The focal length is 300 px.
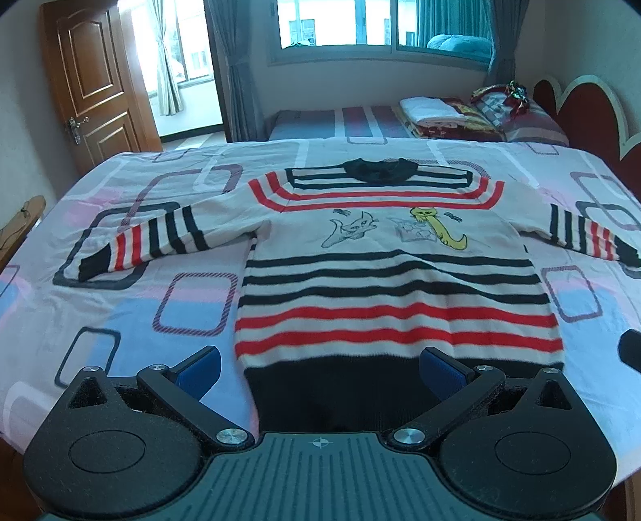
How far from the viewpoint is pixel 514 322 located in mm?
317

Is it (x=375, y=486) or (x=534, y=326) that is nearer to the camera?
(x=375, y=486)

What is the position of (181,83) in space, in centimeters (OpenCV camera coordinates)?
(-172.4, -223.0, 300.8)

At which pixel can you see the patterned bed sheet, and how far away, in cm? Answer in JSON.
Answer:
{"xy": [131, 304], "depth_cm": 37.9}

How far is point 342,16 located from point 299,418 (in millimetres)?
2446

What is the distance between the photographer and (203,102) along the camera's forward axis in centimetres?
312.2

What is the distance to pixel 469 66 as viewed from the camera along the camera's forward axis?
5.518ft

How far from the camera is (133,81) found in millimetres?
1749

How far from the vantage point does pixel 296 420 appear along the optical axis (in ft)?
0.846

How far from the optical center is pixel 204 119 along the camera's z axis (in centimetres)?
323.3

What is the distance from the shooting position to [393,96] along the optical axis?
1.896 metres

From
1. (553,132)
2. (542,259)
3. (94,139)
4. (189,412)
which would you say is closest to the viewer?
(189,412)

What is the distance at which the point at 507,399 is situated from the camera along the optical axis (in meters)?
0.077

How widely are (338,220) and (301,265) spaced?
0.374 feet

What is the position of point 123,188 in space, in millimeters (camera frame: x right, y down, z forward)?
(-516, -194, 652)

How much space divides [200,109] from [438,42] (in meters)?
2.775

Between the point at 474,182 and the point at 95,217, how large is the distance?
86.1cm

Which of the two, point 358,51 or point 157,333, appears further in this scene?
point 358,51
